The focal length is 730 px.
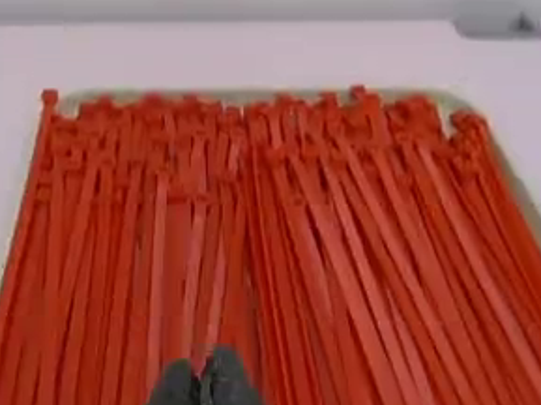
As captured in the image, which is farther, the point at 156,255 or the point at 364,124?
the point at 364,124

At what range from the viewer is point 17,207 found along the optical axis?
368 mm

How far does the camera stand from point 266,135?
0.417m

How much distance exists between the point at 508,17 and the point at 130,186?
1.201 ft

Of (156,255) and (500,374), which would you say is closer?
(500,374)

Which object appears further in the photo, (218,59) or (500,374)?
(218,59)

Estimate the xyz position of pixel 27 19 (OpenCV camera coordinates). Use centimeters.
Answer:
(-18.9, -14.1, 54.2)

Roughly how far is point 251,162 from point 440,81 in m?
0.171

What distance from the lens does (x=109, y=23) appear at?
20.83 inches

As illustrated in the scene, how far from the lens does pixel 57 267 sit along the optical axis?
325 millimetres

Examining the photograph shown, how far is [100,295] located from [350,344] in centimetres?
10.8

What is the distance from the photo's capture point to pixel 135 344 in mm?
301

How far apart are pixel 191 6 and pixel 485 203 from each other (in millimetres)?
282

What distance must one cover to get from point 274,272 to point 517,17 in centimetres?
36.6

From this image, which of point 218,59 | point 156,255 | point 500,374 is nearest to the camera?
point 500,374

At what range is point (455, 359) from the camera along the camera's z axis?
0.312 metres

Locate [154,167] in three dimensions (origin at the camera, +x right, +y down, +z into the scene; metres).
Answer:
(-0.062, -0.019, 0.387)

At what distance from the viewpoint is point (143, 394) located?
0.929 feet

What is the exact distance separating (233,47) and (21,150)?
0.177m

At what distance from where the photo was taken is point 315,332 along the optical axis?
1.031ft

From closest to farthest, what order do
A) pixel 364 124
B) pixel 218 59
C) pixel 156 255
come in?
pixel 156 255, pixel 364 124, pixel 218 59

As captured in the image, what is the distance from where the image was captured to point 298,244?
1.140 feet

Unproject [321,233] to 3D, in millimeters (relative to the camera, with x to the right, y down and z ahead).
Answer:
(23, 14, 354)
